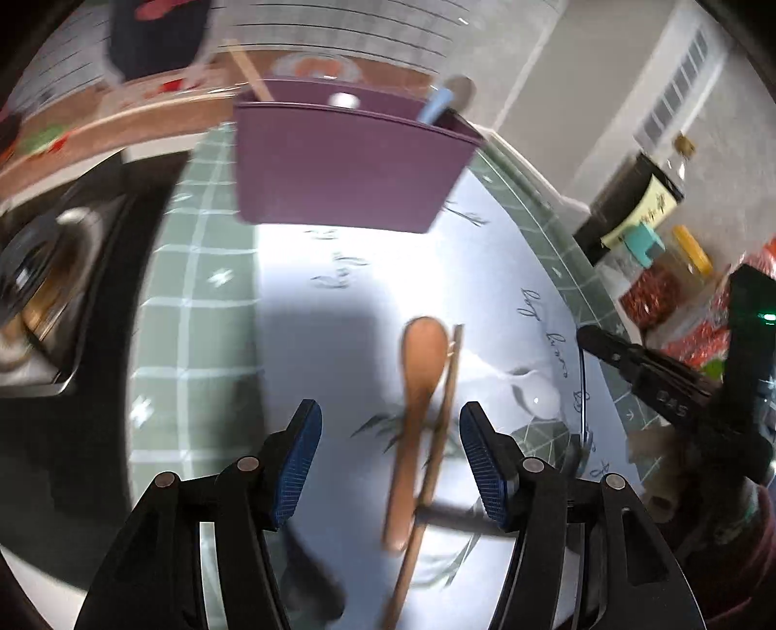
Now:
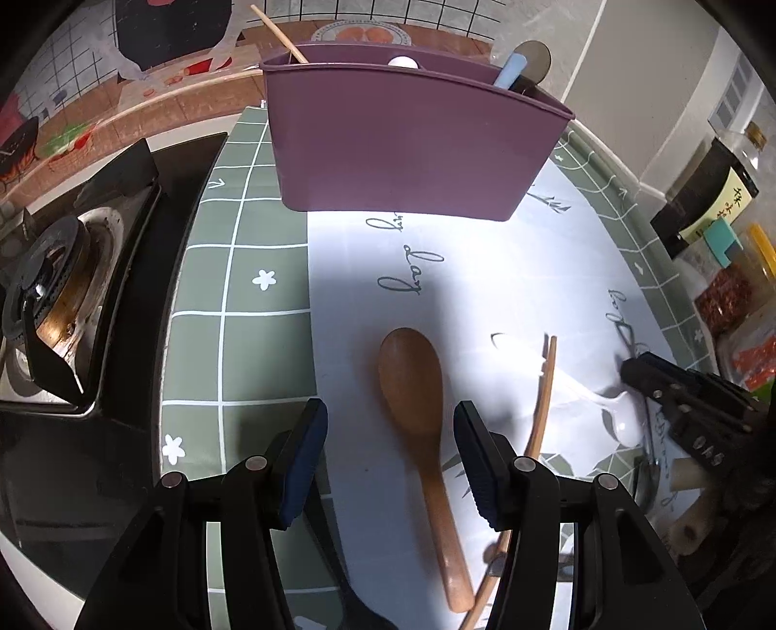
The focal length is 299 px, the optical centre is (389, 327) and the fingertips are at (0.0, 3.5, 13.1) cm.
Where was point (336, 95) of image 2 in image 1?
[289, 129]
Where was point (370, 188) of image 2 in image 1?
[311, 205]
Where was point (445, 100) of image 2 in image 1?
[375, 134]
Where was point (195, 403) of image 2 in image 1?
[158, 376]
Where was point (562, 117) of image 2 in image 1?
[473, 143]
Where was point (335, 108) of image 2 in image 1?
[287, 140]
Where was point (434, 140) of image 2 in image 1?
[364, 166]
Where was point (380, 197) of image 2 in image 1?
[321, 214]
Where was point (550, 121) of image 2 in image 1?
[461, 147]
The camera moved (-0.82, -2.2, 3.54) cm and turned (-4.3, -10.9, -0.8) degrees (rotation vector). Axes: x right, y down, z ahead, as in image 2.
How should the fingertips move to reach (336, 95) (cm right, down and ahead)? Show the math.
Match in image 1: (289, 129)
Lens distortion: too large to triangulate
Estimated depth ≈ 11.6 cm
Right of the camera ≈ -2.7 cm
Down from the camera ≈ -11.8 cm
From the fingertips = (right, down, depth) - fingertips = (-2.7, -11.8, 11.6) - (0.0, 3.5, 13.1) = (-2.7, -15.3, -1.5) cm
Between the fingers? no
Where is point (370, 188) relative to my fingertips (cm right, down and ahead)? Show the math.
Match in image 1: (311, 205)
Lens distortion: small
With the camera's turn undone = (311, 205) rotated by (4.3, 10.9, 0.8) degrees = (370, 181)
Disparity in y = 181 - 188 = -7 px, too small to triangulate
Estimated depth ≈ 17.9 cm
Right of the camera ≈ -1.2 cm
Down from the camera ≈ -9.1 cm
From the fingertips = (right, down, depth) - fingertips = (-1.2, -9.1, 17.9) - (0.0, 3.5, 13.1) = (-1.2, -12.6, 4.8) cm
Between the fingers? no
